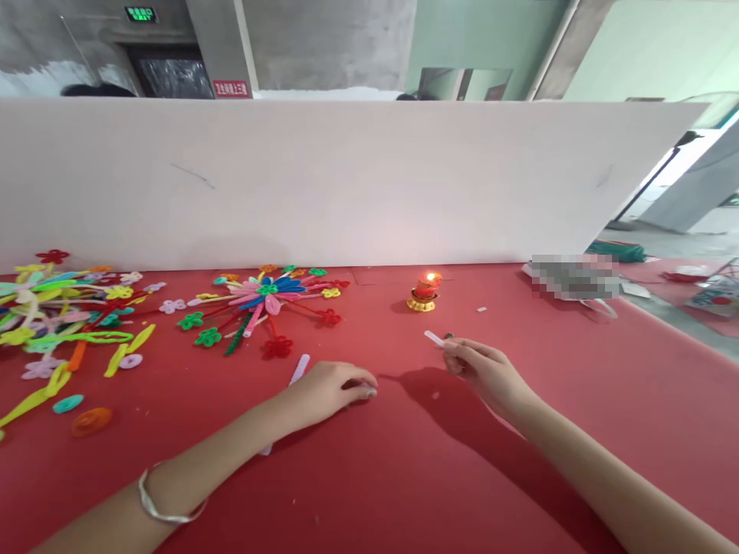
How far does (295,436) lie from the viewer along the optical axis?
267 mm

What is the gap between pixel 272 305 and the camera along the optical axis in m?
0.43

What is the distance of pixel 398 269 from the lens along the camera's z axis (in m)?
0.63

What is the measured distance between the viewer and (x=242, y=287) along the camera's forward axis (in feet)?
1.60

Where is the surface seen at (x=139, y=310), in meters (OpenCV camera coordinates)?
(-0.441, 0.084, 0.432)

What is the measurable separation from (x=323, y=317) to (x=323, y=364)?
0.481 ft

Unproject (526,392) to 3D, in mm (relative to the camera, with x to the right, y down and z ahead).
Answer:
(157, 155, 266)

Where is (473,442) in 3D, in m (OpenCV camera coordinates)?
(0.113, 0.244, 0.284)

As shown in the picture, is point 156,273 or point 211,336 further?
point 156,273

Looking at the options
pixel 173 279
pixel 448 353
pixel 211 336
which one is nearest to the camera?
pixel 448 353

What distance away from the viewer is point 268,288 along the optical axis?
1.505ft

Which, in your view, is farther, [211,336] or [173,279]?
[173,279]

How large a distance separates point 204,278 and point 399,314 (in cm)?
44.8

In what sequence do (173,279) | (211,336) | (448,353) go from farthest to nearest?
(173,279) → (211,336) → (448,353)

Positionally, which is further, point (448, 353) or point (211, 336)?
point (211, 336)

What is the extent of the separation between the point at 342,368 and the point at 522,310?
0.40 meters

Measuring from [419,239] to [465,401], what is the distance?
1.376ft

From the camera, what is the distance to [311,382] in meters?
0.26

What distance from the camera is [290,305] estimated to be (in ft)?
1.51

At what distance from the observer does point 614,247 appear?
236.4 centimetres

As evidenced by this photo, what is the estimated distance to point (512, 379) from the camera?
27.4 cm

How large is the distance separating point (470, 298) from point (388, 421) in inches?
13.77

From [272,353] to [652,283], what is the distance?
282.0 cm
